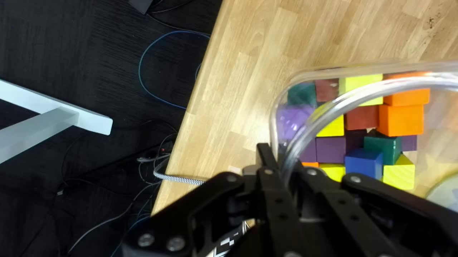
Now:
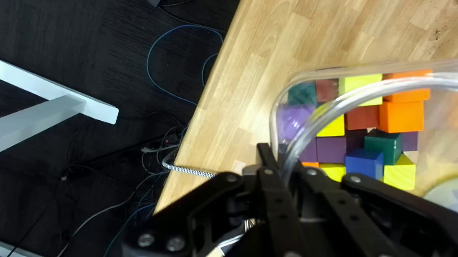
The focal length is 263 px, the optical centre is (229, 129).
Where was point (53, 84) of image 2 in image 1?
[44, 97]
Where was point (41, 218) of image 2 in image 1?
[38, 235]
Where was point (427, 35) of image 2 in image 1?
[421, 24]
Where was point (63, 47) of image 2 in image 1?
[53, 60]
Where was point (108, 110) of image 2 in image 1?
[102, 121]
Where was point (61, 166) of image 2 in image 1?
[57, 180]
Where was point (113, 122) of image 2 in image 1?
[108, 133]
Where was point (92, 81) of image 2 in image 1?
[84, 92]
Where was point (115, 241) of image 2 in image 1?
[115, 253]
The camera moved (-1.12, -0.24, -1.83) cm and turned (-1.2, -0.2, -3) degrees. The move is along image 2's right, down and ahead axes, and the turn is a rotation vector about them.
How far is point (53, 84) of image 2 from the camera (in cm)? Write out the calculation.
In image 1: (44, 97)
Lens distortion: small
Without the rotation = (44, 97) rotated by (1.2, 0.2, 3) degrees = (47, 82)
Shift in x = 47 - 53 = -6 px, too small to triangulate
Estimated depth ≈ 113.4 cm
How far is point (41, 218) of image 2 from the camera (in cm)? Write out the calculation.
In image 1: (38, 235)
Lens distortion: small
Without the rotation = (38, 235) rotated by (1.2, 0.2, 3) degrees = (36, 218)
Shift in x = 36 - 41 = -5 px, too small to triangulate
Estimated depth ≈ 140.7 cm
